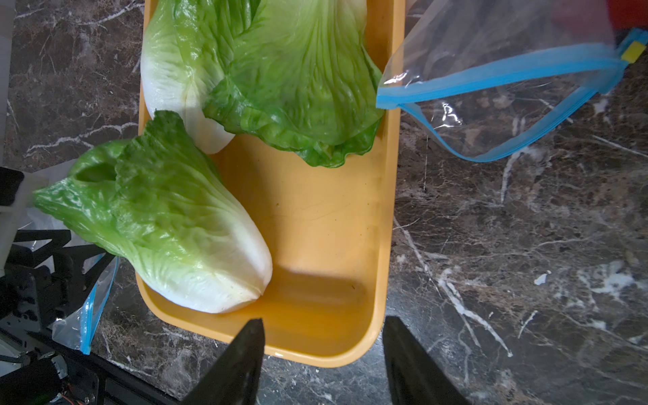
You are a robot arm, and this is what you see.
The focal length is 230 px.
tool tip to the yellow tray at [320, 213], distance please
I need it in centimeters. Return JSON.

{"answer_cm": 15.4}

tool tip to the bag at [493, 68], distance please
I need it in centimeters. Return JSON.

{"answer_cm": 14.5}

